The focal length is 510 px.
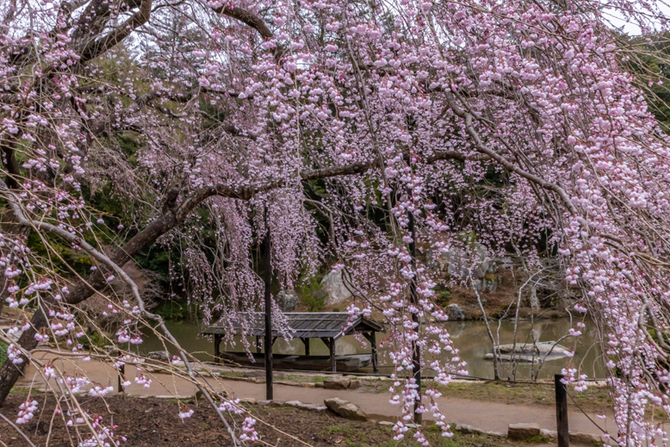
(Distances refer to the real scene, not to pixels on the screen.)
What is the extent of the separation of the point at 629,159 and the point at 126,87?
5111 millimetres

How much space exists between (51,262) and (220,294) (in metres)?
3.68

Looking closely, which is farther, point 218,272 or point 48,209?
point 218,272

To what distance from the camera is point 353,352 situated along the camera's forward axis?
38.8 feet

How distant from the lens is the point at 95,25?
411cm

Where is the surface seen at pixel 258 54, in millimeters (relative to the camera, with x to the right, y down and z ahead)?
(-554, -1221, 3771)

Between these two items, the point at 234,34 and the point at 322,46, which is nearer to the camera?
the point at 322,46

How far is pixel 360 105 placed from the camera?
3696mm

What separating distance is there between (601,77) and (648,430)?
146 centimetres

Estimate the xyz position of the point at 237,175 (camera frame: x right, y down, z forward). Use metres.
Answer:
(-0.90, -0.44, 4.72)

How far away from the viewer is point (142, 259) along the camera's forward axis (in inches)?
521

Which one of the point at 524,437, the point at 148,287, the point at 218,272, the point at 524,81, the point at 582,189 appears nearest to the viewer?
the point at 582,189

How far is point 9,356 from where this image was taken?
1915 millimetres

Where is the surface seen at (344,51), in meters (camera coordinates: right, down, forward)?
(0.05, -0.99, 2.99)

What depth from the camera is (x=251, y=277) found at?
578cm

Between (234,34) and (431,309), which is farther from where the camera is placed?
(234,34)

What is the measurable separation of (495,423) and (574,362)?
5439 mm

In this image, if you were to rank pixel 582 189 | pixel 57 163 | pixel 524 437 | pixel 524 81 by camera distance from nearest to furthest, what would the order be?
pixel 582 189 < pixel 524 81 < pixel 57 163 < pixel 524 437

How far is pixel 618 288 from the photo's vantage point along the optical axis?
1.71 metres

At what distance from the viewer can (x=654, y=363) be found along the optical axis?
5.94 ft

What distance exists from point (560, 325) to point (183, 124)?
36.1ft

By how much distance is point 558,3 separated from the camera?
238 cm

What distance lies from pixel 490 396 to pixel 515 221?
2.45 meters
